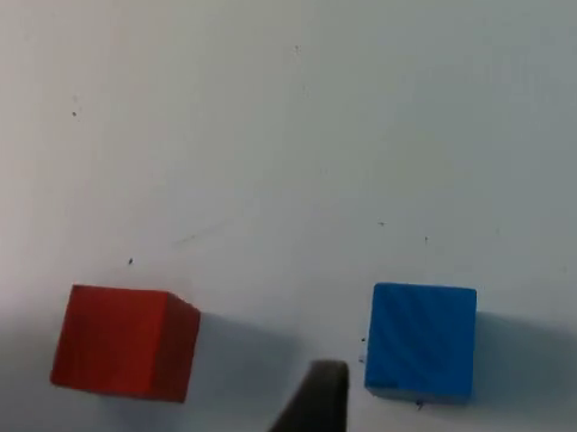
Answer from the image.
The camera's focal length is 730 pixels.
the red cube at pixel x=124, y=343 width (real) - 3 inches
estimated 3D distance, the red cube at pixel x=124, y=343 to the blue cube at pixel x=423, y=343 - 6 inches
